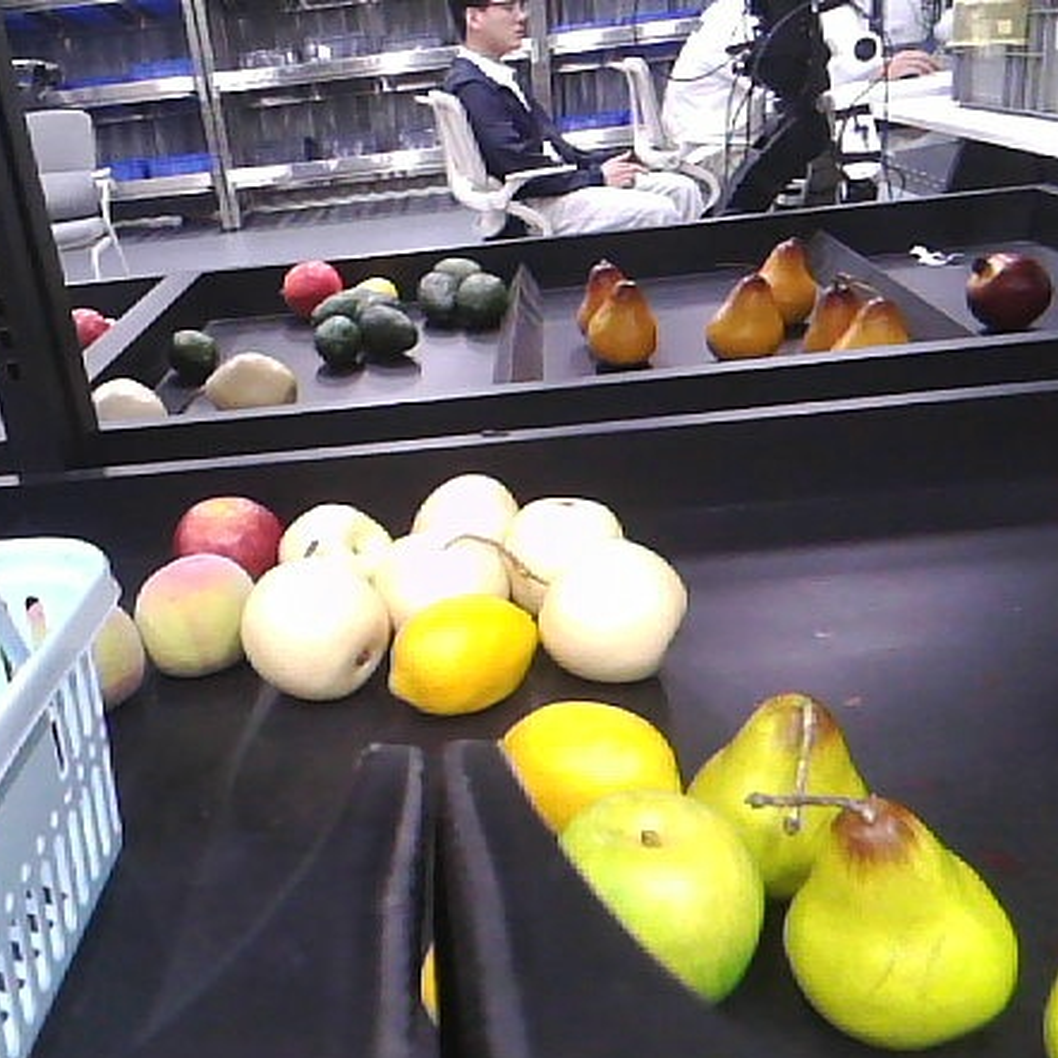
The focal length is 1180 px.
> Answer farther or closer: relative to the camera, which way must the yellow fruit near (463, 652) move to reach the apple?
closer
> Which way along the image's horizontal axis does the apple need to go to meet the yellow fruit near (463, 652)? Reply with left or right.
left
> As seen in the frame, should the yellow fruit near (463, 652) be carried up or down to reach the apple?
down
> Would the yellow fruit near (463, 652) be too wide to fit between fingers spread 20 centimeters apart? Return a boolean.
false
